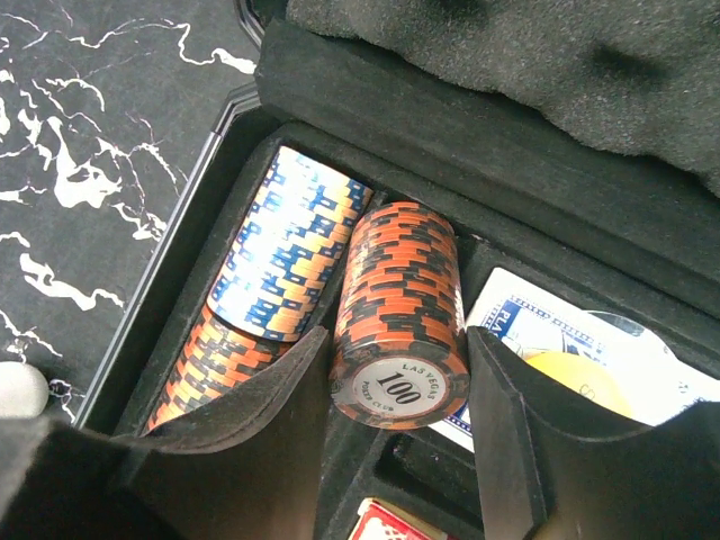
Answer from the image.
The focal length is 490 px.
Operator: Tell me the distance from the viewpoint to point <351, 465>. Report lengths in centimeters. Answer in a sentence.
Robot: Point <351, 465> sits about 19.9 cm away.
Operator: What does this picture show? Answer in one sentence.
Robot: It shows a gripper holding a stack of poker chips above a black case that contains more chips and playing cards.
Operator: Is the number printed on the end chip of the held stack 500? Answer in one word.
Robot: 100
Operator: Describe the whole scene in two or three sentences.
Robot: A dark gripper holds a stack of orange and black poker chips over an open black case. Inside the case are more chips in a row, some blue and white and some orange, along with playing cards and a yellow round item. The case sits on a black surface with white marble-like veins, and dark grey foam or fabric is visible at the top.
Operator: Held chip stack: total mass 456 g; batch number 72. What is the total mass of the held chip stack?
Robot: The total mass of the held chip stack is 456 g.
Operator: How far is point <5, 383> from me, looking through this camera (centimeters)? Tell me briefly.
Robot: 23.9 cm from the camera.
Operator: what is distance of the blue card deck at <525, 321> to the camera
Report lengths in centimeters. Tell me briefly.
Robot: 17.1 cm from the camera.
